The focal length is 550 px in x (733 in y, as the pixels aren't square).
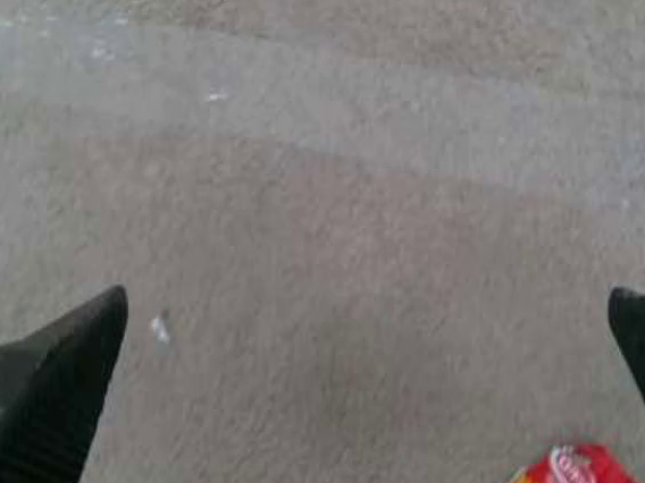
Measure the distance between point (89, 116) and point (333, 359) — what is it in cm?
15.5

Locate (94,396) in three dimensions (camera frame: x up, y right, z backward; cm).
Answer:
(-2.2, -4.3, -10.4)

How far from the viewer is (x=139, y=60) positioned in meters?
0.293

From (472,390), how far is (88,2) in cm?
25.5

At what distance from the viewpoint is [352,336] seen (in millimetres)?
248

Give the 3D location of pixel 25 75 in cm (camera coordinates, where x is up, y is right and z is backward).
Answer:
(6.5, -15.6, -29.4)

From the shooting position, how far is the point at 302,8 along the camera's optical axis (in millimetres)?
301

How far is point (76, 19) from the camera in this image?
0.306 m

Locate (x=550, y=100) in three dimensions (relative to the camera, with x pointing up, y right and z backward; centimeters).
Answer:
(5.2, 11.3, -27.8)

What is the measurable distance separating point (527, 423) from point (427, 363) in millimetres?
47

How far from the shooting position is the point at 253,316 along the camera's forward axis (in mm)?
246

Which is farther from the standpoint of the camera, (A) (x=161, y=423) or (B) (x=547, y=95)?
(B) (x=547, y=95)

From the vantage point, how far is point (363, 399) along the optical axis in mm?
240

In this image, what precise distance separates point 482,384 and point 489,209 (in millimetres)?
64

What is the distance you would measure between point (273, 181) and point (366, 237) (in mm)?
49

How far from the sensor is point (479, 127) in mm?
274

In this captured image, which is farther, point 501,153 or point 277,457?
point 501,153

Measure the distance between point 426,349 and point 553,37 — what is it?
0.141 metres

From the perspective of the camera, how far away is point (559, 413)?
0.780ft

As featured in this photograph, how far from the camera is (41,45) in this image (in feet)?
0.985

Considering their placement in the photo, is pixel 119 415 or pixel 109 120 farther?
pixel 109 120
